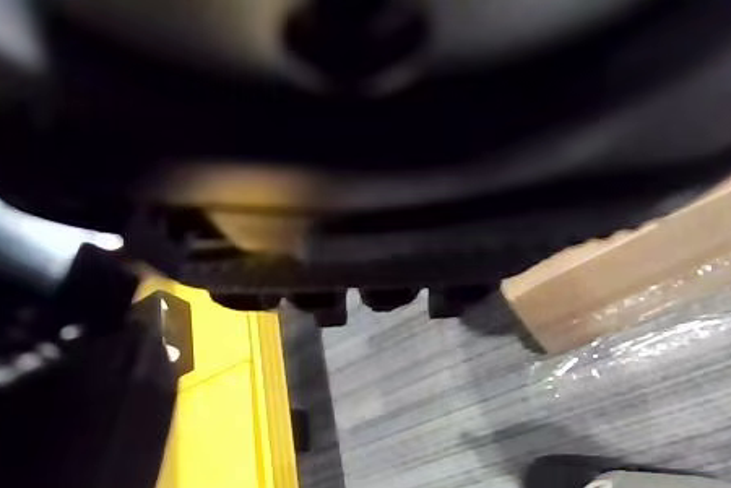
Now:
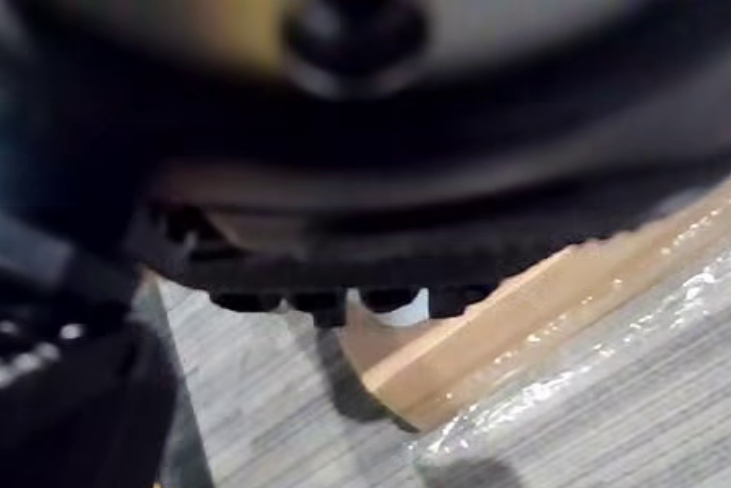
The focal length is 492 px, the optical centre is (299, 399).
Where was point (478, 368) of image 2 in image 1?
[632, 292]
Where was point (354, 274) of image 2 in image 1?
on the gripper
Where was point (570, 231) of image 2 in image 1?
on the gripper
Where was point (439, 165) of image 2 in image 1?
on the gripper
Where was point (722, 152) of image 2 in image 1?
on the gripper
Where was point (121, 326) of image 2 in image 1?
on the gripper
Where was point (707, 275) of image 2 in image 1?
out of view
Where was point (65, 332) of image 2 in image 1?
on the gripper
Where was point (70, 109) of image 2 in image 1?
on the gripper
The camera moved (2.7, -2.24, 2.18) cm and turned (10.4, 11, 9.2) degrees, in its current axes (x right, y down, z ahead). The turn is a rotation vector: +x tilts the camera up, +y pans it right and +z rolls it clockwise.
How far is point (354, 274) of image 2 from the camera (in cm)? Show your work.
Match in image 1: it moves with the camera, so can't triangulate
Estimated depth ≈ 6.7 cm
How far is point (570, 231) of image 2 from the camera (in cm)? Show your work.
Match in image 1: it moves with the camera, so can't triangulate
Estimated depth ≈ 5.8 cm
